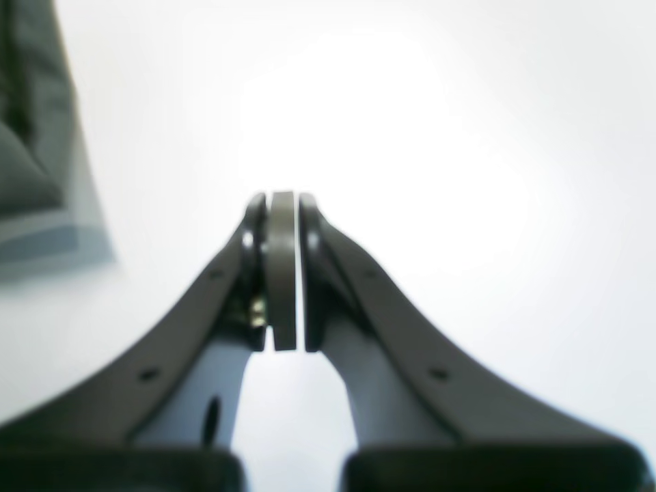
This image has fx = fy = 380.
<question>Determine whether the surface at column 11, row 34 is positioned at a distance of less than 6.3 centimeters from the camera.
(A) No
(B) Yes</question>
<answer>A</answer>
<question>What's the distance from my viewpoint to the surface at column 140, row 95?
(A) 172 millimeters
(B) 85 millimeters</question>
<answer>A</answer>
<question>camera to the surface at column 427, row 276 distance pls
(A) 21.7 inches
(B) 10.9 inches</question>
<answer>B</answer>
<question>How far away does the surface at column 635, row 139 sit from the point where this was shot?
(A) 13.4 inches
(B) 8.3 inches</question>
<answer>A</answer>
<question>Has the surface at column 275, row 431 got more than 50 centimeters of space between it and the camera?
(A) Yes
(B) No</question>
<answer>B</answer>
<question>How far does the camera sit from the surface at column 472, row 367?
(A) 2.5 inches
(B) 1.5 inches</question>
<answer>A</answer>
